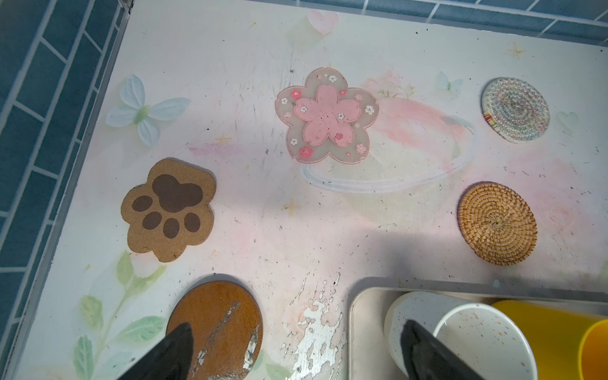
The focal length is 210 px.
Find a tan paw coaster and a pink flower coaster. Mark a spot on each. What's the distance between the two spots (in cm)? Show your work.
Tan paw coaster: at (165, 209), depth ≈ 27.7 cm
Pink flower coaster: at (328, 112), depth ≈ 32.1 cm
Difference in the image plane ≈ 25.5 cm
Depth difference = 32.1 - 27.7 = 4.4 cm
Distance = √(difference in the image plane² + depth difference²) = √(25.5² + 4.4²) = 25.9 cm
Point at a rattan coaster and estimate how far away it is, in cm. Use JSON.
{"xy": [497, 222], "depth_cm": 29.4}
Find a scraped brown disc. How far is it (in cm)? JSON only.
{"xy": [218, 307], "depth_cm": 25.0}
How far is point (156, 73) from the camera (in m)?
0.326
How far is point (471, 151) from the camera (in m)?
0.320
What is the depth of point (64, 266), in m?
0.260
